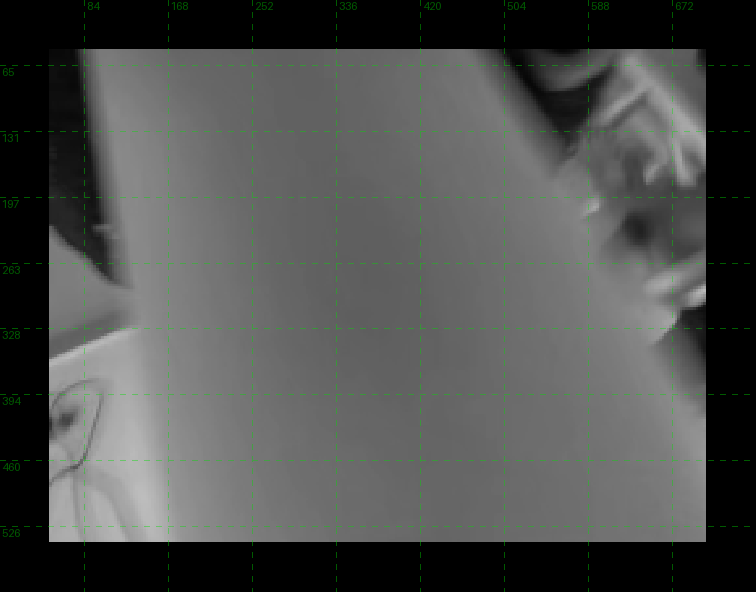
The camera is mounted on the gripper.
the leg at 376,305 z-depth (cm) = 4.9
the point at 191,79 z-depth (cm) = 6.1
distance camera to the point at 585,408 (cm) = 4.8
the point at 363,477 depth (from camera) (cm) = 4.3
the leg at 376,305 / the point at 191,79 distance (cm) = 3.6
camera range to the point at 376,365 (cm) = 4.6
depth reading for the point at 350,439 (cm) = 4.4
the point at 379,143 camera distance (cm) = 5.9
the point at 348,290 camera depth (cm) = 5.0
